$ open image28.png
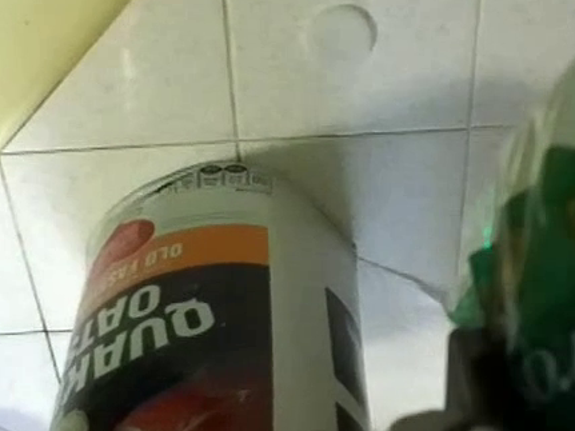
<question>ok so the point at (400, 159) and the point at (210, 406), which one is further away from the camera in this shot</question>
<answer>The point at (400, 159)</answer>
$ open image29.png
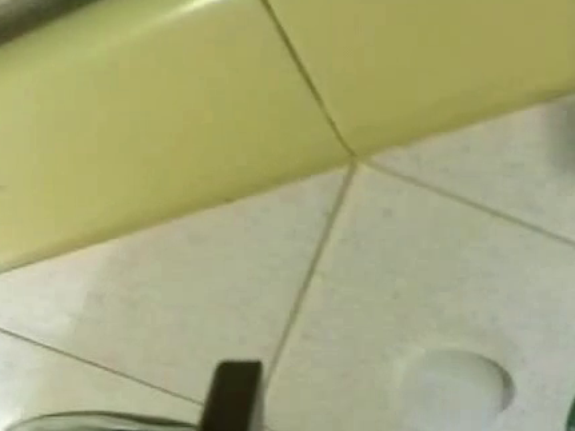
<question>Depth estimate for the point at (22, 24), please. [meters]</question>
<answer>About 0.236 m</answer>
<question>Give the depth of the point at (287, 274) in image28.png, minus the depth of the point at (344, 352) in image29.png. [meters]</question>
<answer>0.136 m</answer>
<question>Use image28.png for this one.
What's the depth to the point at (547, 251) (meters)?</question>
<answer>About 0.133 m</answer>
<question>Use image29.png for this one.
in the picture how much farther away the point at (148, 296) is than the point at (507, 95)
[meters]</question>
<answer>About 0.069 m</answer>
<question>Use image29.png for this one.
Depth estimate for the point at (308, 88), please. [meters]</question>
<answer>About 0.217 m</answer>
